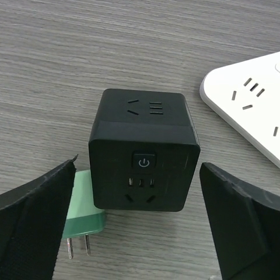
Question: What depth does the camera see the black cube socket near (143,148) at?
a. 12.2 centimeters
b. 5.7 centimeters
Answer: a

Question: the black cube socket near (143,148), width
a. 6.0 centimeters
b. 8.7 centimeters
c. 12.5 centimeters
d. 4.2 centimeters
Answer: a

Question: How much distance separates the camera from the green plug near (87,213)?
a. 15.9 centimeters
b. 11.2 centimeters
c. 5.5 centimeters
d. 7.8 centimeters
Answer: a

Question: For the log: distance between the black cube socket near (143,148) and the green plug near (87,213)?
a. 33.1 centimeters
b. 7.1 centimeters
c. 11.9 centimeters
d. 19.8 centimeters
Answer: b

